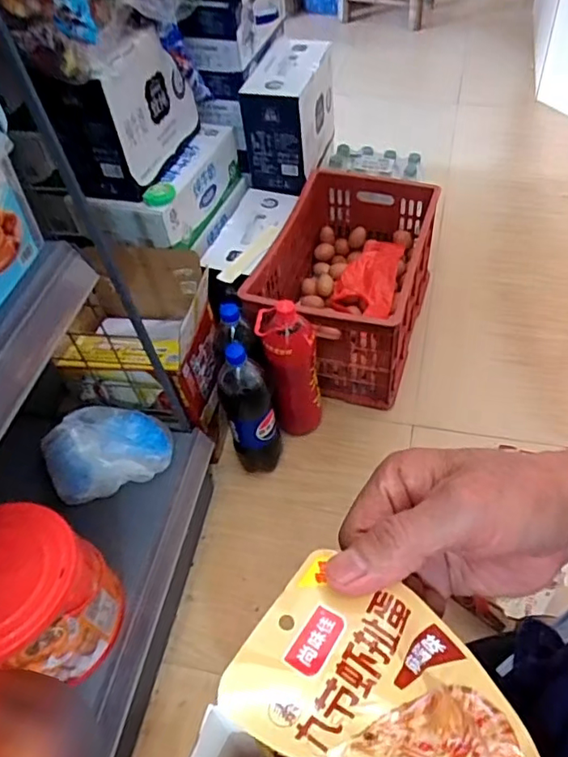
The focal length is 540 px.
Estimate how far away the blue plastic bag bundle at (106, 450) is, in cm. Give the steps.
Opposite edges: (41, 451), (173, 451)
True span ~ 19.5 cm
Span in the image = 173 - 41 = 132 px
Distance from the camera = focal length * true span / span in the image = 540 * 19.5 / 132 = 79.8 cm
